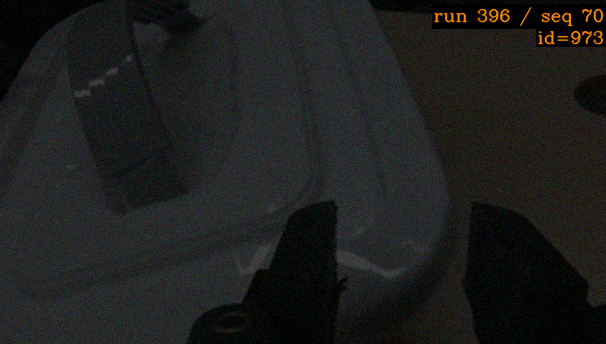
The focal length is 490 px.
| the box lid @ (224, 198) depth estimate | 0.17 metres. |
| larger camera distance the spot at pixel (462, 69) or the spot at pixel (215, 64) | The spot at pixel (462, 69). |
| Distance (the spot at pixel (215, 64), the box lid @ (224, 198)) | 0.09 metres. |
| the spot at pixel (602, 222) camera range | 0.25 metres. |
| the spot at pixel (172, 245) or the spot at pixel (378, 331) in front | The spot at pixel (378, 331). |
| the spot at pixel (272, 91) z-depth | 0.20 metres. |
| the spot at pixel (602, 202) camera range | 0.26 metres. |
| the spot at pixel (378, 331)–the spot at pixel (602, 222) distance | 0.21 metres. |
